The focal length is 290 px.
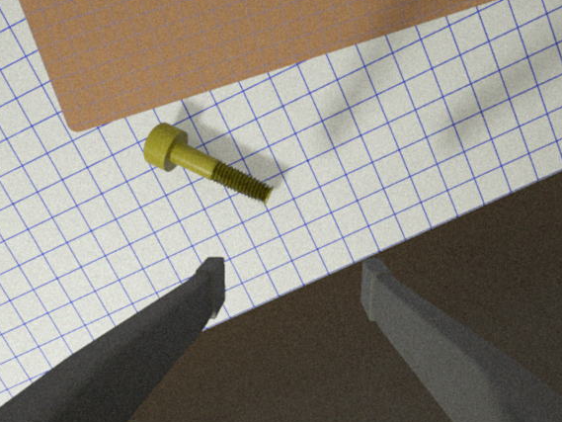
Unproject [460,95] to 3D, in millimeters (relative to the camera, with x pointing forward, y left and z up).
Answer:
(254, -161, 104)

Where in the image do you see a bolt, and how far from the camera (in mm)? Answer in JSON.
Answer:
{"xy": [173, 150], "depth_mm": 245}

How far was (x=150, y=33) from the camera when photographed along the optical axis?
10.19 inches

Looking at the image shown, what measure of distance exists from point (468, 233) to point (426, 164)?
2.062 feet

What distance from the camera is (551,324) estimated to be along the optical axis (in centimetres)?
40.3

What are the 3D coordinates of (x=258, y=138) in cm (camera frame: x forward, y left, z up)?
(26.8, 2.0, 6.6)

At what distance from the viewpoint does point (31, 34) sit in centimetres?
26.4

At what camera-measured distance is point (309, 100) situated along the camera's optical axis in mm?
261

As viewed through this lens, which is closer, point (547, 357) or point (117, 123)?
point (117, 123)

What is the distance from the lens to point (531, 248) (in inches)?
22.89

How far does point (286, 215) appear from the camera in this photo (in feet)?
0.91

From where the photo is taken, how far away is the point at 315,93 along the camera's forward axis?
260 millimetres

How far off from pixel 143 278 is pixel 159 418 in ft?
1.72

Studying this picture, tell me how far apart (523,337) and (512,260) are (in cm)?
22.5

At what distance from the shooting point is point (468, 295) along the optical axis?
1.770ft

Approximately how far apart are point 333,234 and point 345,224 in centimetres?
1.5

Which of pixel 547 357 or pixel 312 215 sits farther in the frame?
pixel 547 357
